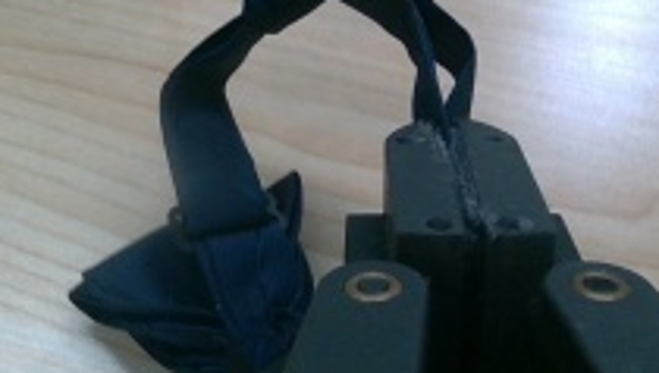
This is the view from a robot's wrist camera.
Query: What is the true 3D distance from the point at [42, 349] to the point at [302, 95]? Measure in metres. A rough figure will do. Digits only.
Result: 0.09
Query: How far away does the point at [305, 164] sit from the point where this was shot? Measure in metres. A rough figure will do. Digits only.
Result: 0.18
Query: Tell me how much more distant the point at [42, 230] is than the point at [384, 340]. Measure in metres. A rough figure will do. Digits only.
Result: 0.10
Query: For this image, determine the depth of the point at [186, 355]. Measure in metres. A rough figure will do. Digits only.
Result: 0.13
